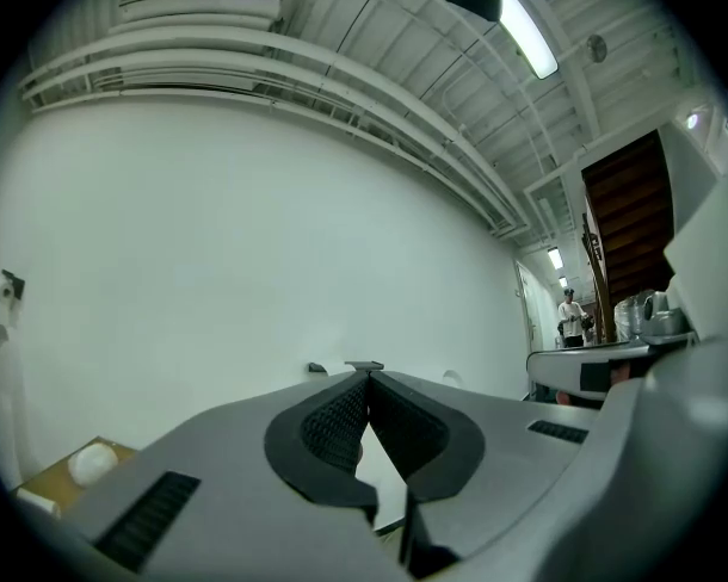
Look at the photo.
the surface at <378, 143> z distance from camera (m) ... 1.122
depth separation the surface at <276, 286> to the surface at <344, 166> (m) ... 0.362
the surface at <321, 347> depth estimate (m) ... 0.715
lens-to-surface at <341, 246> distance (m) ... 0.883
the surface at <474, 264> camera distance (m) ... 1.575
depth reading for the surface at <511, 391> (m) ... 1.486
